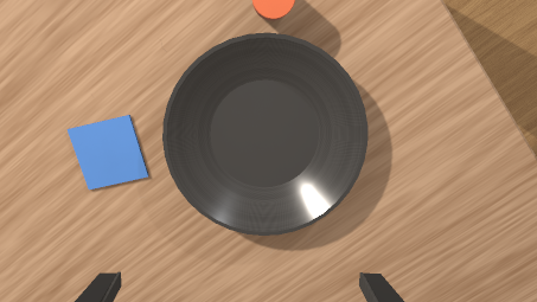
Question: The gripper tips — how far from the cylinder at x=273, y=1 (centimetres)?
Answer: 21.0 cm

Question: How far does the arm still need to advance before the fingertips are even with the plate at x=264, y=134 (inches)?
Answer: 8.6 in

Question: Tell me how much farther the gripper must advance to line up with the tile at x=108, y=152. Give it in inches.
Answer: 8.8 in

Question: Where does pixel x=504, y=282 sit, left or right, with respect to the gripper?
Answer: right

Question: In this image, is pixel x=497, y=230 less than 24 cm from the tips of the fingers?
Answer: no

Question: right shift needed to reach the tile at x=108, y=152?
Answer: no

